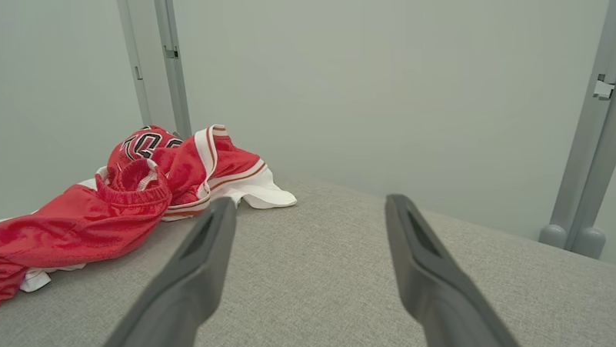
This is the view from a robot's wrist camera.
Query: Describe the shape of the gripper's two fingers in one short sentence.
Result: The two fingers are long and tapered, narrowing towards their tips.
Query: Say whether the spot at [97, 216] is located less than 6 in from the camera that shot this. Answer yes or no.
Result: No.
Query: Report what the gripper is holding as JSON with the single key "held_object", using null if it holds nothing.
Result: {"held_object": null}
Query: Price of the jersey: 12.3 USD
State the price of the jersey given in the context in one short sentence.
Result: The jersey's price is 12.3 USD.
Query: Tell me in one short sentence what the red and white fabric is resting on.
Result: The red and white fabric is resting on a grey speckled surface.
